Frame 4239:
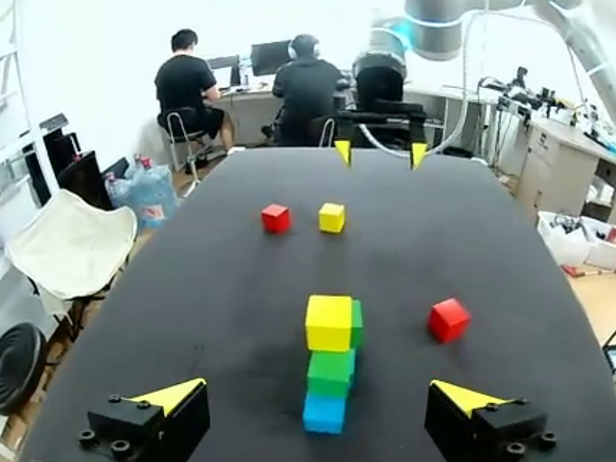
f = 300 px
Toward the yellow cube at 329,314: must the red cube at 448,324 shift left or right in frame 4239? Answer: Left
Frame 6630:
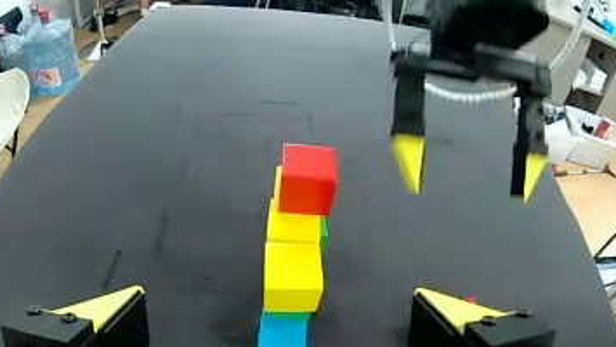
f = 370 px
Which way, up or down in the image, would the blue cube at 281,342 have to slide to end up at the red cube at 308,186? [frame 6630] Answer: Up
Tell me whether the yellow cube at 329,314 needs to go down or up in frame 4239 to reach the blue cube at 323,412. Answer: Down
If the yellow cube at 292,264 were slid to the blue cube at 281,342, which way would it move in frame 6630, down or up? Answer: Down
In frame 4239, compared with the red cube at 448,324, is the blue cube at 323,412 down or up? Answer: Down
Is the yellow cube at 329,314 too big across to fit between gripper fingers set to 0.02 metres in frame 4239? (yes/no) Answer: Yes
